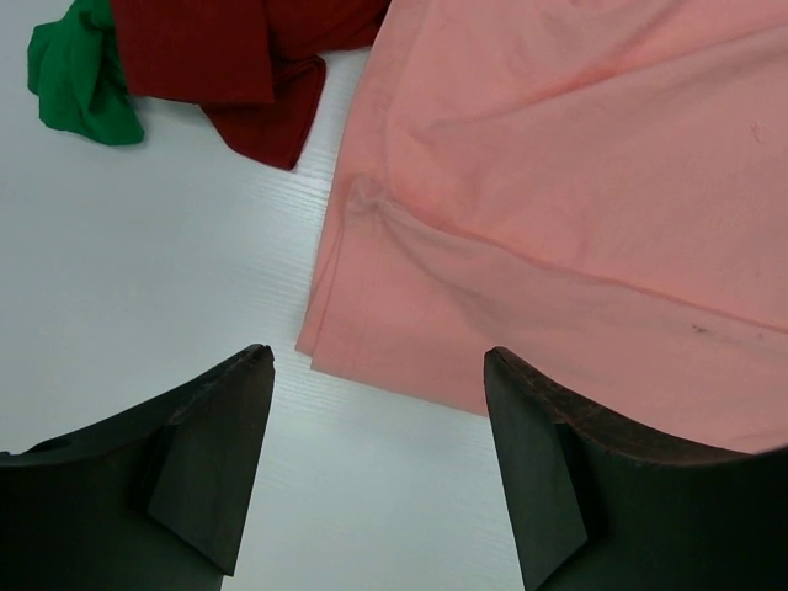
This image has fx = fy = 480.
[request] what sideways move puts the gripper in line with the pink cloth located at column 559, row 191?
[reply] right 10.5 centimetres
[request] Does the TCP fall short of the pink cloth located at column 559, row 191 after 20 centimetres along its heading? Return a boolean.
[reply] false
